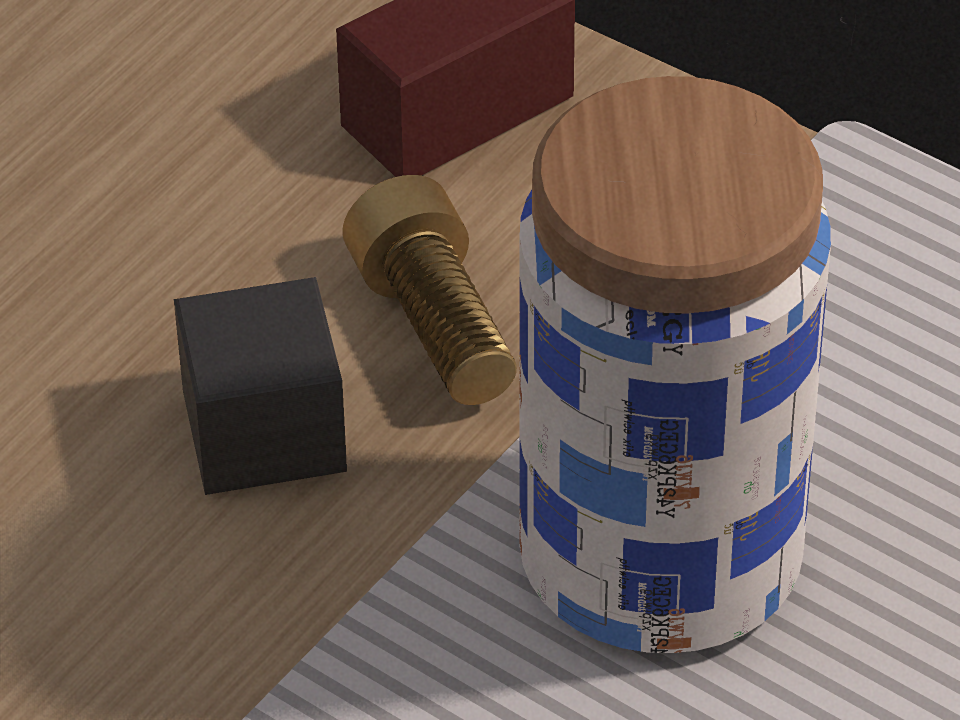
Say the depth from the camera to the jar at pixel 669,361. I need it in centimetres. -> 82.0
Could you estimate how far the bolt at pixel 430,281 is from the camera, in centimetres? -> 96.4
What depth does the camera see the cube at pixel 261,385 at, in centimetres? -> 91.9
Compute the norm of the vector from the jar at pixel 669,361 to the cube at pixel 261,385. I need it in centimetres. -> 14.0
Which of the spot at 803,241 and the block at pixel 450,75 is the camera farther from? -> block at pixel 450,75
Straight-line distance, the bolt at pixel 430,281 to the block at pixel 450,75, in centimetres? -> 7.1
